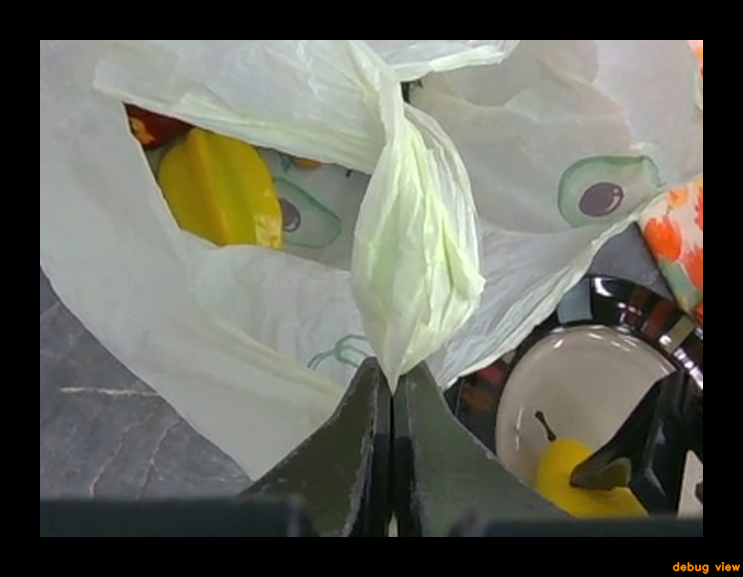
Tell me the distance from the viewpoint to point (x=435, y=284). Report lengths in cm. 13.1 centimeters.
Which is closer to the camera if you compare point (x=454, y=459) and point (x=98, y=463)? Point (x=454, y=459).
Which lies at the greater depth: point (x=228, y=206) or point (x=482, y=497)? Point (x=228, y=206).
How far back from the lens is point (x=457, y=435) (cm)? 10.4 centimeters.
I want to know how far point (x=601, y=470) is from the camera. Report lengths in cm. 34.8 centimeters.
